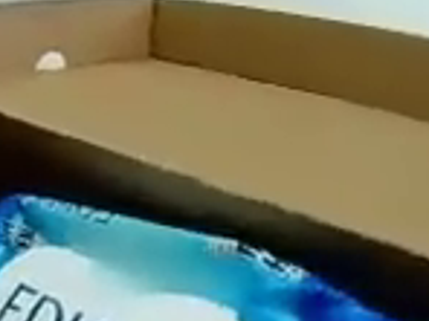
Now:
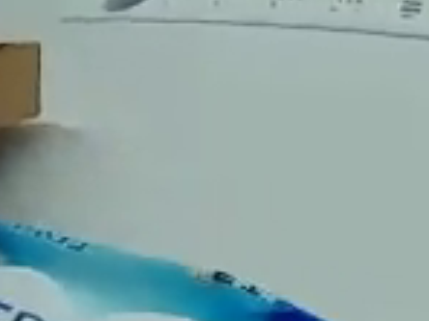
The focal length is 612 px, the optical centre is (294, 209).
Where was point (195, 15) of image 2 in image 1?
out of view
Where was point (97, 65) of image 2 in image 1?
out of view
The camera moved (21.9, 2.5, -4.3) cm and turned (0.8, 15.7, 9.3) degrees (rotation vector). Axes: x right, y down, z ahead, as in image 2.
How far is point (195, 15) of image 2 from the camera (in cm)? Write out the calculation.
Match in image 1: out of view, so can't triangulate
Estimated depth ~ 39.8 cm
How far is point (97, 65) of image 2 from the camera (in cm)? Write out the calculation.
Match in image 1: out of view, so can't triangulate
Estimated depth ~ 36.6 cm
